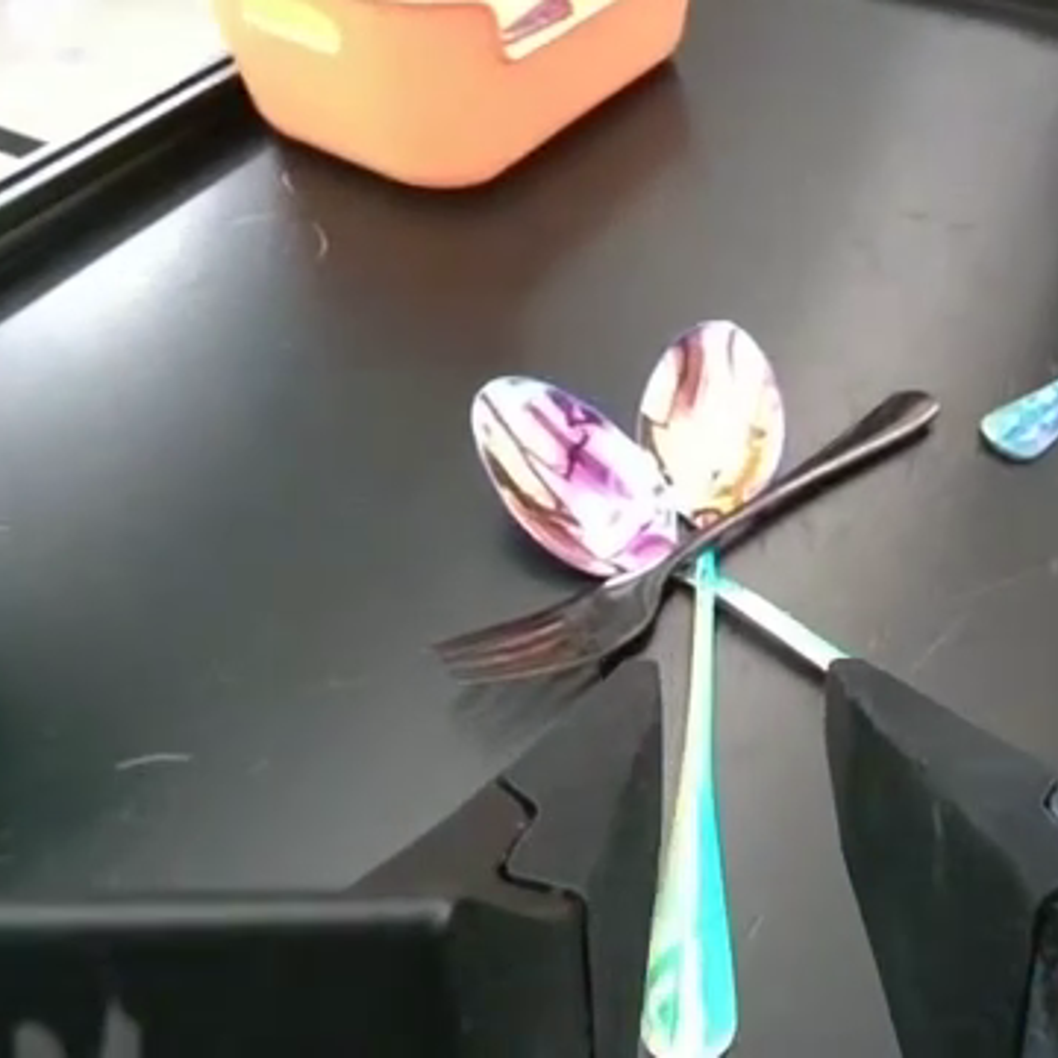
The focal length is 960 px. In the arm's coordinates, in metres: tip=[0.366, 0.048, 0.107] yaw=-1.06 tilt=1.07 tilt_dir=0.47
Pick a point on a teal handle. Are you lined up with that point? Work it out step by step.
Teal handle: pixel (689, 794)
Going straight down, the gripper lands at: (679, 991)
Gap right in the image ≈ 0.002 m
Gap up in the image ≈ 0.042 m
Image right, in the arm's axes = (cos(yaw), sin(yaw)) = (cos(-1.06), sin(-1.06)) = (0.489, -0.872)
Image up, in the arm's axes = (-sin(yaw), cos(yaw)) = (0.872, 0.489)
Move = gap right × image right + gap up × image up = 0.002 × (0.489, -0.872) + 0.042 × (0.872, 0.489) = (0.038, 0.019) m
New position = tip + move = (0.366, 0.048) + (0.038, 0.019) = (0.404, 0.067) m
Length of the move = √(0.038² + 0.019²) = 0.042 m
Lined up (within 0.02 m)? 0.042 ≥ 0.02, so no
